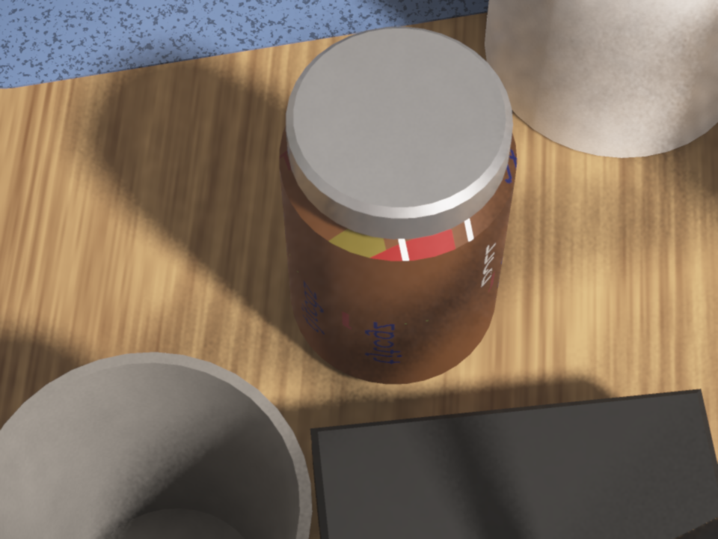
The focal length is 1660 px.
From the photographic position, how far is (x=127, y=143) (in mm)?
550

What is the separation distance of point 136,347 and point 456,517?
126mm

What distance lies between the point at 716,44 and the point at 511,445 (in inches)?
5.52

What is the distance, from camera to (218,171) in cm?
54.5

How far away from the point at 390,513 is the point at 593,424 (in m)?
0.062

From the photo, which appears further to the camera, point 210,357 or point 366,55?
point 210,357

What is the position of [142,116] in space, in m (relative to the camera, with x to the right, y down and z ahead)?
(-0.073, -0.051, 0.555)

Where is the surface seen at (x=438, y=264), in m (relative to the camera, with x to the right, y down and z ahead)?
(0.021, -0.001, 0.438)

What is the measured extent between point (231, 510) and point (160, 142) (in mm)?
137

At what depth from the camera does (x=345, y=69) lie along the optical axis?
43.6 cm

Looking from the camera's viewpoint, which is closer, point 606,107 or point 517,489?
point 517,489

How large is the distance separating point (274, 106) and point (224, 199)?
0.039m

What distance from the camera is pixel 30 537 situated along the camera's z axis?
0.438m

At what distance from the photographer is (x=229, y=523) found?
484 millimetres

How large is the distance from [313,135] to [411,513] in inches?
4.13

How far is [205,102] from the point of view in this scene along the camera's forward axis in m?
0.558

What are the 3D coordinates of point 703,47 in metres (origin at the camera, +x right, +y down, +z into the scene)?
(0.103, -0.066, 0.496)

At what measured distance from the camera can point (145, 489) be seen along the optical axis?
476 millimetres

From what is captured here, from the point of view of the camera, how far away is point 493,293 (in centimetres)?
49.0

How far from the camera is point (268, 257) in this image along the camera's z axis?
0.530 metres

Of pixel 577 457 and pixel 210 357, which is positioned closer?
pixel 577 457
